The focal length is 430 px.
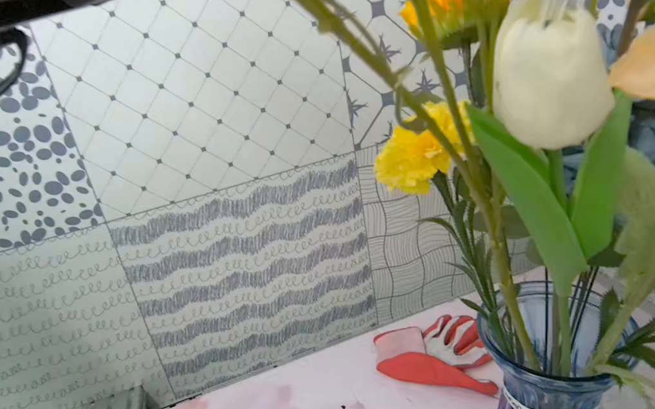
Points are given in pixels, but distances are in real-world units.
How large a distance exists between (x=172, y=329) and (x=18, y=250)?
8.89 inches

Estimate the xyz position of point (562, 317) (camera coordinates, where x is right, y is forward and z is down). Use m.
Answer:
(0.133, 0.253, 0.060)

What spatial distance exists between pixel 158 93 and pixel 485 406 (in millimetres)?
528

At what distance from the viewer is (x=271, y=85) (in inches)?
22.10

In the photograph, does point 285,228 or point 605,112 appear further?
point 285,228

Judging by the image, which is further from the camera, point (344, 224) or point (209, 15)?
point (344, 224)

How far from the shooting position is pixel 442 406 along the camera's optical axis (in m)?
0.529

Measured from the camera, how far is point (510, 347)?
30.3 centimetres

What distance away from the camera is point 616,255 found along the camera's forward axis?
22.2 centimetres

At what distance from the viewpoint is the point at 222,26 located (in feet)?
1.712

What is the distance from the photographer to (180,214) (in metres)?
0.579

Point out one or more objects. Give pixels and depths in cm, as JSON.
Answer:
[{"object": "pale tulip", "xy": [550, 81], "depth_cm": 15.3}]

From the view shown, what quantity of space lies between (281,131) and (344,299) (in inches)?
10.99

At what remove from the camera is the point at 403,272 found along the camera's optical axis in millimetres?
721

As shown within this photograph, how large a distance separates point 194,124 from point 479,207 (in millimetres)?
414

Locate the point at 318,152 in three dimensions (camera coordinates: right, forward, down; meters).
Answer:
(-0.015, 0.610, -0.069)

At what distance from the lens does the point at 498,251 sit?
0.252 m

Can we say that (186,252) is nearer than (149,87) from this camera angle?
No
